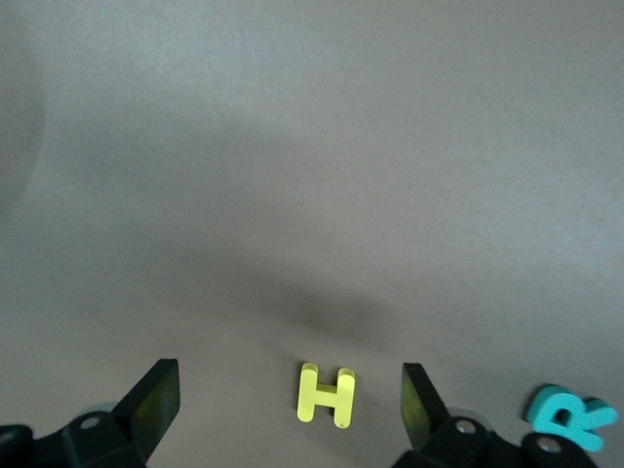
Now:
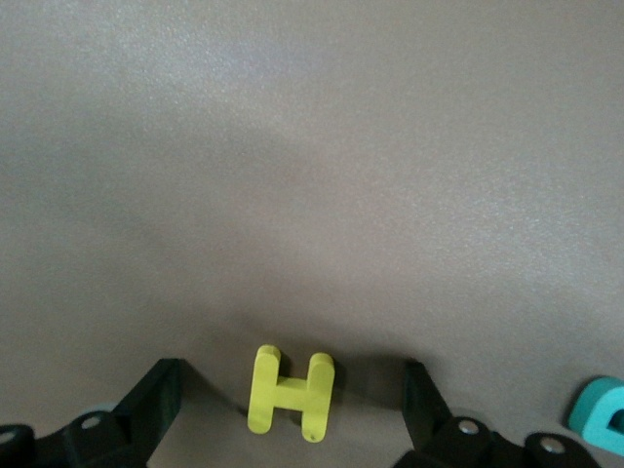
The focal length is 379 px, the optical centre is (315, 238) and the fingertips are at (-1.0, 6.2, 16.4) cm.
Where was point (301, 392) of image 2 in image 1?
[333, 395]
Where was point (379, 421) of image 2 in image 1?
[389, 414]
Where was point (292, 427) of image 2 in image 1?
[327, 417]
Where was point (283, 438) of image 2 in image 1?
[321, 424]
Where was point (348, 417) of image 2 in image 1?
[366, 411]
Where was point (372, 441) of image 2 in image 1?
[385, 428]
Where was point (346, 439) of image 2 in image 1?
[366, 426]
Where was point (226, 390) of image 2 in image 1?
[276, 385]
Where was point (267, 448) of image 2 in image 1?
[310, 431]
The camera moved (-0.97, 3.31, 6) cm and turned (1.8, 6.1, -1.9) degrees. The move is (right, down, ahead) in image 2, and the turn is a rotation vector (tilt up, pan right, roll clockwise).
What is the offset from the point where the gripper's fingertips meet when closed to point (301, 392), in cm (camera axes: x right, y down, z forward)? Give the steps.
Match in image 1: (333, 395)
Lens distortion: small
With the camera's turn undone = (333, 395) rotated by (-1.8, -6.1, 1.9) degrees = (287, 409)
Parallax in y = 409 - 392 = 17 px
Pixels from centre = 409 - 238 = 171 px
Depth = (focal length * move down - pixels from centre * move ahead) / parallax = (379 * 3.31 - 171 * 6) / 17 = (1254.49 - 1026) / 17 = 228.49 / 17 = 13.4 cm
Right of the camera = (x - centre x) * depth / focal length = (301 - 315) * 13.4 / 379 = -0.5 cm
Down from the camera = (y - centre y) * depth / focal length = (392 - 238) * 13.4 / 379 = 5.4 cm
From the fingertips = (right, down, depth) - fingertips = (-0.5, 5.4, 13.4) - (-1.0, 6.2, 16.4) = (0.5, -0.8, -3.0) cm
Would closing now pinch that exact spot? maybe
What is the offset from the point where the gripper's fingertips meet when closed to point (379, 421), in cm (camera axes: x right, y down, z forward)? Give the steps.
Match in image 1: (389, 414)
Lens distortion: small
With the camera's turn undone = (389, 414) rotated by (-1.8, -6.1, 1.9) degrees = (343, 428)
Parallax in x = 343 - 379 = -36 px
Pixels from centre = 343 - 315 = 28 px
Depth = (focal length * move right - pixels from centre * move ahead) / parallax = (379 * (-0.97) - 28 * 6) / (-36) = (-367.63 - 168) / (-36) = -535.63 / (-36) = 14.9 cm
Right of the camera = (x - centre x) * depth / focal length = (379 - 315) * 14.9 / 379 = 2.5 cm
Down from the camera = (y - centre y) * depth / focal length = (421 - 238) * 14.9 / 379 = 7.2 cm
From the fingertips = (right, down, depth) - fingertips = (2.5, 7.2, 14.9) - (-1.0, 6.2, 16.4) = (3.5, 1.0, -1.5) cm
Would closing now pinch that exact spot? maybe
